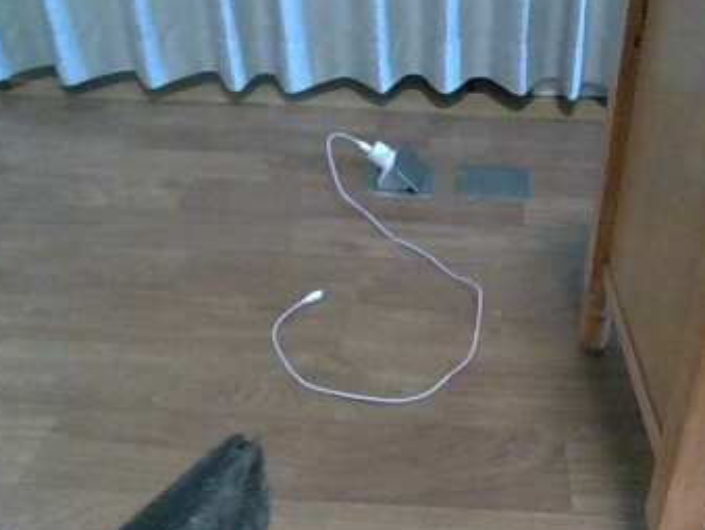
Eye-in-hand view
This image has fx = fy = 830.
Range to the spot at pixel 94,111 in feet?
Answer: 5.9 ft
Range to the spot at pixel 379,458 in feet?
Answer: 2.8 ft
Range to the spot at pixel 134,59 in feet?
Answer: 5.9 ft
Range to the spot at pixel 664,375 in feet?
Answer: 2.1 ft
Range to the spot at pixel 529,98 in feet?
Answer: 5.9 ft
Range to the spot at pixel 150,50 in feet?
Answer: 5.8 ft
